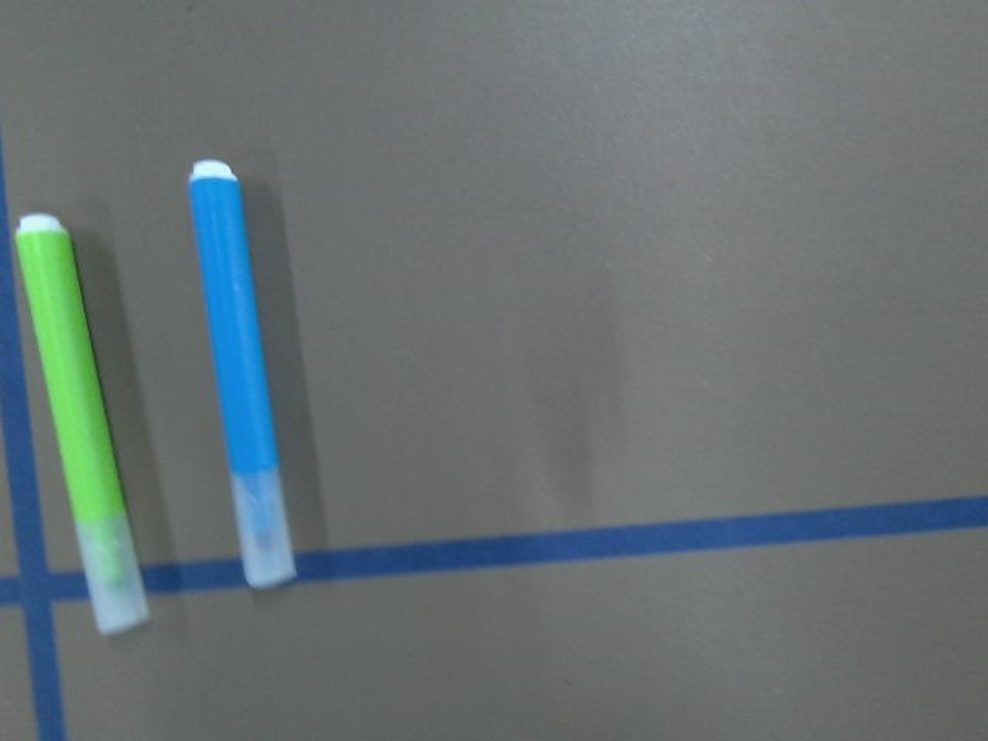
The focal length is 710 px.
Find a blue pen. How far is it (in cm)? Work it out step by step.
Pixel: (213, 189)
Opposite edges: (210, 159), (271, 584)
Size in the image = sqrt((271 - 210)^2 + (584 - 159)^2) = 429 px
Actual size ≈ 13.9 cm
Distance = focal length * actual size / size in the image = 710 * 13.9 / 429 = 23.0 cm
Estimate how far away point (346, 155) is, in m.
0.239
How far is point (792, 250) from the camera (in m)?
0.233
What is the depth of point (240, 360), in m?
0.228
